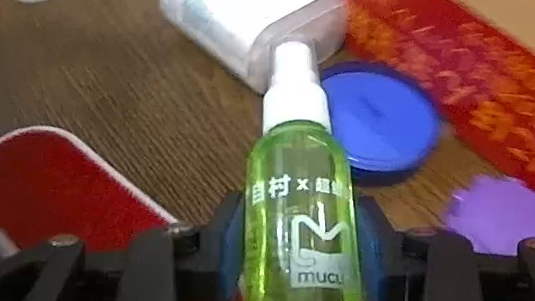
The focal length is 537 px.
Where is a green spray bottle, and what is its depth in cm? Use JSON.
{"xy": [304, 238], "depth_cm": 11.9}
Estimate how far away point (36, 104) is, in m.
0.25
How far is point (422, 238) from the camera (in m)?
0.10
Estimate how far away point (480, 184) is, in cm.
22.2
